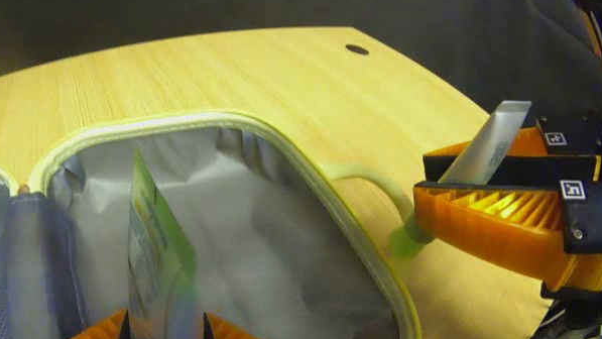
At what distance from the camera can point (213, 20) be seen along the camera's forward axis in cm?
22.1

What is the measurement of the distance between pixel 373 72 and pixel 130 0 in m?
0.188

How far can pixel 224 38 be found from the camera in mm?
235

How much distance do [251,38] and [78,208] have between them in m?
0.210

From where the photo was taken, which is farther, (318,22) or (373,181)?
(318,22)

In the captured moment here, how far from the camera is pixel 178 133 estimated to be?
104 millimetres

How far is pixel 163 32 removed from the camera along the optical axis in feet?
0.659

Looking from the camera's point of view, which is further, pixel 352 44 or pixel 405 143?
pixel 352 44

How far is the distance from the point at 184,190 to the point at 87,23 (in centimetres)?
15.1

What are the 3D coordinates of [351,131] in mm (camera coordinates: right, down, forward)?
(29, -23, 175)

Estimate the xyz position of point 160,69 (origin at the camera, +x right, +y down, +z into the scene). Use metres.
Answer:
(-0.083, -0.073, 0.180)

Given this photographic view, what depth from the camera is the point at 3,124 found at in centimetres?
10.9

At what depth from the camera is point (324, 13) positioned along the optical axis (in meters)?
0.289

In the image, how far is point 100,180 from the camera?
3.76 inches

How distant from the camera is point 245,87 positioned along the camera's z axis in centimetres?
18.3

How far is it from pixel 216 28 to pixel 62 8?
0.401 ft

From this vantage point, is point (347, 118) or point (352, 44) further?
point (352, 44)

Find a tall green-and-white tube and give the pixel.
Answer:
(156, 263)

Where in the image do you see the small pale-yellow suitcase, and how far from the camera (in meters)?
(229, 124), 0.108 meters
